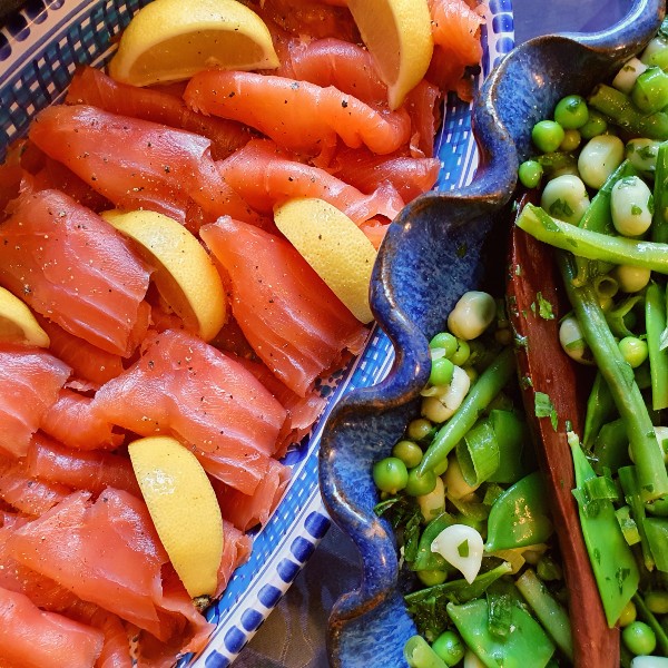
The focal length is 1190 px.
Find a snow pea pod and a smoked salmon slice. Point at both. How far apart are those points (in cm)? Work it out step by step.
Snow pea pod: pixel (605, 542), depth ≈ 42.2 cm
Smoked salmon slice: pixel (138, 163), depth ≈ 50.7 cm
Difference in the image plane ≈ 23.1 cm
Depth difference = 50.7 - 42.2 = 8.5 cm
Total distance = sqrt(difference in the image plane^2 + depth difference^2) = sqrt(23.1^2 + 8.5^2) = 24.6 cm
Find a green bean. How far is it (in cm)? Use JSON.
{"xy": [470, 410], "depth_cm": 43.3}
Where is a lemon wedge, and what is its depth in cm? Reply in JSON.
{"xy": [180, 510], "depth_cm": 47.8}
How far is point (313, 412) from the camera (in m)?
0.51
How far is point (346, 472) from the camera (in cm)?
42.9
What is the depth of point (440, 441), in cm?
43.0
